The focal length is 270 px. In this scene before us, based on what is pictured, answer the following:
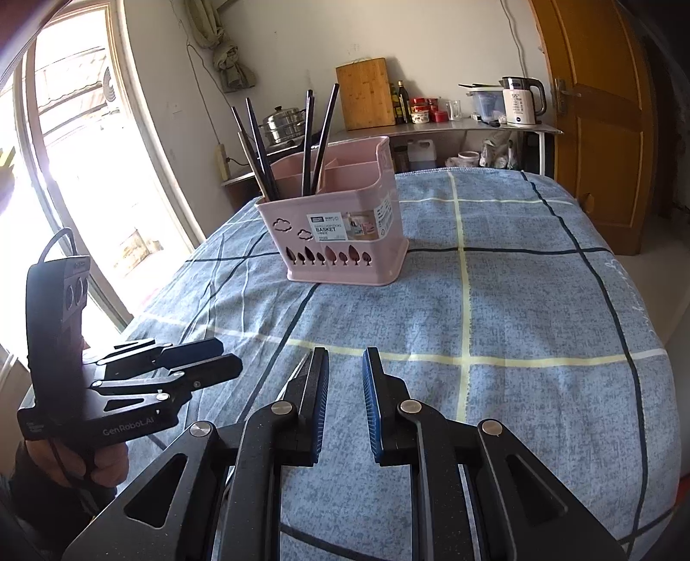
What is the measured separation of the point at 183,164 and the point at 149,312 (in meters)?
1.169

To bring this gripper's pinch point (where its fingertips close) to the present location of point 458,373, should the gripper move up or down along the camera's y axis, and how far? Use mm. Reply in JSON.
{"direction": "down", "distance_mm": 26}

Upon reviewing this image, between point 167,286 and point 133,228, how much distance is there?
151.14 inches

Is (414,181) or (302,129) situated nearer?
(414,181)

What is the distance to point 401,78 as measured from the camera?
3.711 feet

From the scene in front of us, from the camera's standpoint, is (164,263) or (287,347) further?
(164,263)

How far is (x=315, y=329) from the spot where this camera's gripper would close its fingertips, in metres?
0.129

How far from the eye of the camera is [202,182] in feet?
4.171

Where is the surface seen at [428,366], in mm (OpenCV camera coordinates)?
(65, 59, 190)

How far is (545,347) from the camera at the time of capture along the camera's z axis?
0.164m

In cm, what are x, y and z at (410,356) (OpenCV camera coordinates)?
(5.4, 5.3, 20.4)

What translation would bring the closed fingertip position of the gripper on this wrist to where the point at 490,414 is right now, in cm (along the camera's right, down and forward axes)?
(9.9, 4.8, 1.7)

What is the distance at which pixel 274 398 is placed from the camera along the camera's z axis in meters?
0.206

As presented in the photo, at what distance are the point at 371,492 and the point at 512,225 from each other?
336 mm

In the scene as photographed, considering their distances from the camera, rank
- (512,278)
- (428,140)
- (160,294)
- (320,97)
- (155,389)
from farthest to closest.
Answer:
(320,97) → (428,140) → (160,294) → (512,278) → (155,389)

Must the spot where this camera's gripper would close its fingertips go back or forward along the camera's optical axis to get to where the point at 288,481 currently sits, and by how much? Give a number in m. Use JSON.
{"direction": "forward", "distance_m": 0.020}

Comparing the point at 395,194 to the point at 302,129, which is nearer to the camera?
the point at 395,194

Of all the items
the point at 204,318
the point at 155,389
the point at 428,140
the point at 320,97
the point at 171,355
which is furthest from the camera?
the point at 320,97

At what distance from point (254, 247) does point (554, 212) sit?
1.631 feet

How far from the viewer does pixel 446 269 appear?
0.272 meters

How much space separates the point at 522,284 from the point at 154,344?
34.2 cm

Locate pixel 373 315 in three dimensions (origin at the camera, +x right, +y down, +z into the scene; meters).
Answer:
(0.028, 0.024, 0.251)

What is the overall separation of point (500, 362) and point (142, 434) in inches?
9.37

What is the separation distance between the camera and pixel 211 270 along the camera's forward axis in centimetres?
42.5

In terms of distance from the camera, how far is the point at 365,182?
25.7 cm

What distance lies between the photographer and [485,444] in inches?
2.30

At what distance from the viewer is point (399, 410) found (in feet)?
0.254
